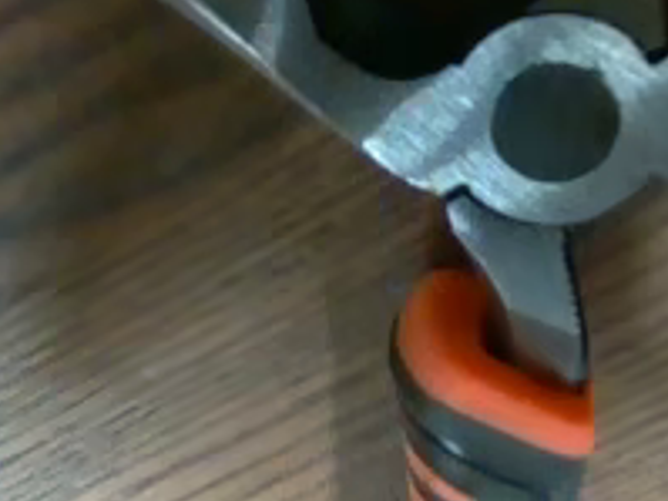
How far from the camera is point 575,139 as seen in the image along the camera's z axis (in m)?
0.077

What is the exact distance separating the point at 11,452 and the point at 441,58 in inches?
2.49

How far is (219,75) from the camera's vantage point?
0.092m

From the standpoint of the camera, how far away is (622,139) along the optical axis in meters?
0.076

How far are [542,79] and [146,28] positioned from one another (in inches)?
1.35

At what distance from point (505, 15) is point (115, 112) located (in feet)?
0.117

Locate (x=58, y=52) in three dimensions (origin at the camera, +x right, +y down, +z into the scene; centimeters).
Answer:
(-2.2, -1.6, 9.3)

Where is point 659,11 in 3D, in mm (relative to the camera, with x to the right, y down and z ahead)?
(22, -16, 72)

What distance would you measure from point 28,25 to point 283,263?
0.029 m

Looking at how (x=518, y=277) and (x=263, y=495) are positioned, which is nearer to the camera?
(x=518, y=277)

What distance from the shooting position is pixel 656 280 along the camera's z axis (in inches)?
3.82

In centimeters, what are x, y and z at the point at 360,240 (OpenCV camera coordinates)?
(0.3, -0.1, 9.8)

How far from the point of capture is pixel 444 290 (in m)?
0.092

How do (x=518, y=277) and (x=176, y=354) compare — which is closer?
(x=518, y=277)

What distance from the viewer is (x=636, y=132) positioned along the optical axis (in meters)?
0.076

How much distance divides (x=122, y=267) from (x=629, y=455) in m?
0.052

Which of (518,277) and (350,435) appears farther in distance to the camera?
(350,435)

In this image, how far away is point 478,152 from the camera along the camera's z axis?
7.8 cm

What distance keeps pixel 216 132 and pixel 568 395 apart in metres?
0.037

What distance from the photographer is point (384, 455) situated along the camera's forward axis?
11.0cm

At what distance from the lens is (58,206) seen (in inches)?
3.95
